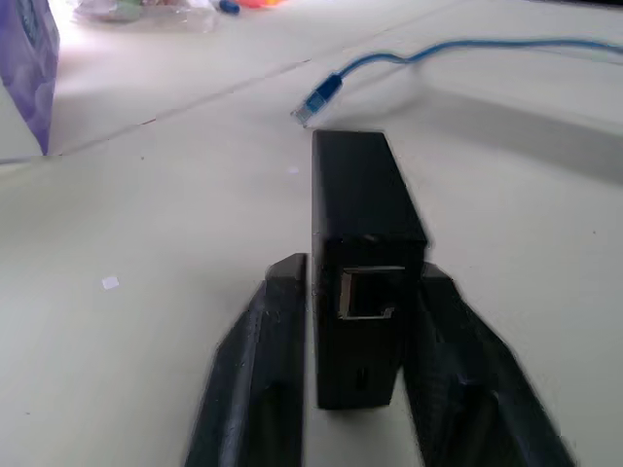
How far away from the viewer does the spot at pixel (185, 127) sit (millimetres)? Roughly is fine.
About 237 mm.
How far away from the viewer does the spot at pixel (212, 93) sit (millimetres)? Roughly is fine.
About 276 mm.
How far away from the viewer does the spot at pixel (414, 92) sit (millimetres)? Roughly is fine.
About 278 mm.
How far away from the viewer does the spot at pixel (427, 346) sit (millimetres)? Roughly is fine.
About 68 mm.
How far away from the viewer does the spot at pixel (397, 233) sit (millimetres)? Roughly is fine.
About 70 mm.
